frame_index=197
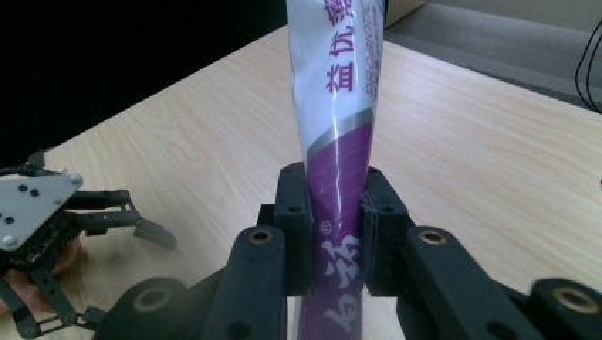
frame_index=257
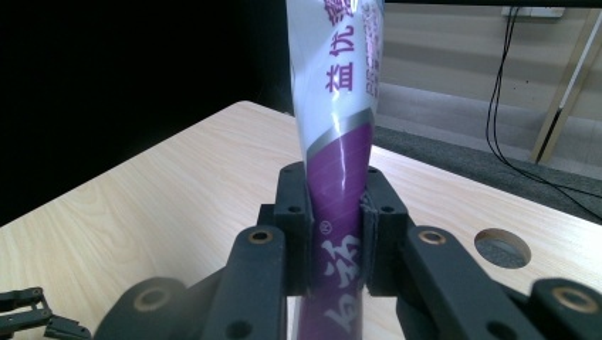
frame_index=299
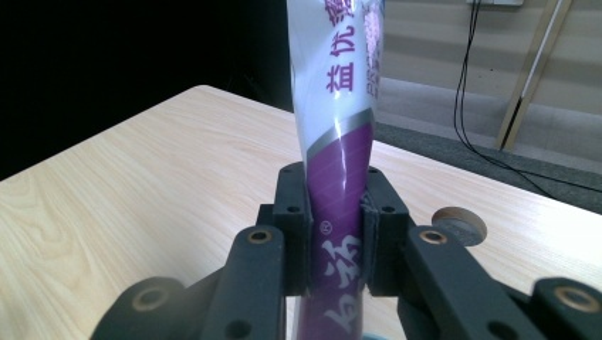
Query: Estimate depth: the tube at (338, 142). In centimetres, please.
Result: 8.3 centimetres
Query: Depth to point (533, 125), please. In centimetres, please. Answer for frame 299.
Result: 128.3 centimetres
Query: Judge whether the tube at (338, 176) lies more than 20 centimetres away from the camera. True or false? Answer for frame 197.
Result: False
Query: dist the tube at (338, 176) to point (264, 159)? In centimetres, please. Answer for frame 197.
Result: 29.0 centimetres
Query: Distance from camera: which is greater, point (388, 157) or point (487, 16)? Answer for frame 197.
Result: Point (487, 16)
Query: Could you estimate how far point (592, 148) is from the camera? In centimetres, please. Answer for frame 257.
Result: 120.6 centimetres
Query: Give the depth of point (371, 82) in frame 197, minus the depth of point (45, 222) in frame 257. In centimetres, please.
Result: -37.8 centimetres
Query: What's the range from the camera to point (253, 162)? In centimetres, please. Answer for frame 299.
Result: 42.1 centimetres
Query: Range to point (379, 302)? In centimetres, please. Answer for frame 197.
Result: 24.0 centimetres
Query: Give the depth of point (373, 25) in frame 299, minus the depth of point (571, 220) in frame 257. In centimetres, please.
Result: -24.4 centimetres
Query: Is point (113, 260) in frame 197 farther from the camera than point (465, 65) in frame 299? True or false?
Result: False
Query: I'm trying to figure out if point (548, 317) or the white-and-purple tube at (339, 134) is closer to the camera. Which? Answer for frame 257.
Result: Point (548, 317)
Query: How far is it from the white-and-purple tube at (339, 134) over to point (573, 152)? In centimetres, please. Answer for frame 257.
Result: 161.2 centimetres
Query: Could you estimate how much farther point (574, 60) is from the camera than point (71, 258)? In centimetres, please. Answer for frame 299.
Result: 73.7 centimetres
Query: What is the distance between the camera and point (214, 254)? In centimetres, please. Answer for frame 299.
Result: 31.1 centimetres
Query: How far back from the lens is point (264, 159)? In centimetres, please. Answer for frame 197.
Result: 36.9 centimetres
